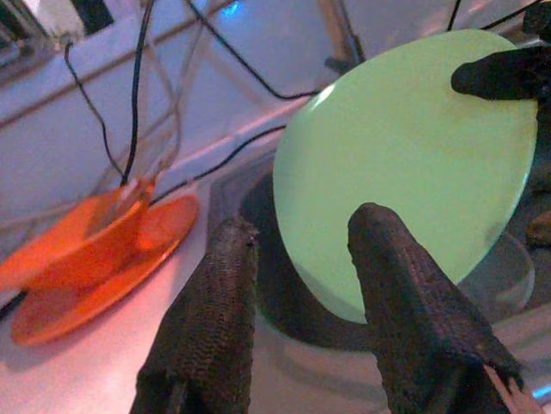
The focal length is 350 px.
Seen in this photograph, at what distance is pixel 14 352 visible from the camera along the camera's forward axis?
338 mm

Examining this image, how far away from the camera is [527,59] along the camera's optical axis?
0.198 metres

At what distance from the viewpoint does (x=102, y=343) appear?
28.7 cm

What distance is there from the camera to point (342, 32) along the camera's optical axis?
1.527 feet

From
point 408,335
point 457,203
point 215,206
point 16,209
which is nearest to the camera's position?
point 408,335

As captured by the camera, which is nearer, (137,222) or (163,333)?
(163,333)

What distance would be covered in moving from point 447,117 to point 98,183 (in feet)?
1.548

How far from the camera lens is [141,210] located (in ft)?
1.188

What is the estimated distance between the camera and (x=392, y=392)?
68 millimetres

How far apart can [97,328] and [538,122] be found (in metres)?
0.366

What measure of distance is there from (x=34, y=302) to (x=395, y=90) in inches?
16.85

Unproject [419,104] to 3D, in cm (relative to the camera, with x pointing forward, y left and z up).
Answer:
(25.4, -10.5, 7.7)

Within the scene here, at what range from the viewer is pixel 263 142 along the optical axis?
0.534 m

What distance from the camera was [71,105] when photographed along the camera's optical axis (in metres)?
0.473

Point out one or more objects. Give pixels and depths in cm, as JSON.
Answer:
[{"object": "plate", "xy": [413, 165], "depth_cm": 23.6}]

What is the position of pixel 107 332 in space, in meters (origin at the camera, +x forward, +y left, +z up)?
(0.298, 0.147, -0.106)

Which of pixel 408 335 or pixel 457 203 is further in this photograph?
pixel 457 203

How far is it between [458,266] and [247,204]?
27.3cm
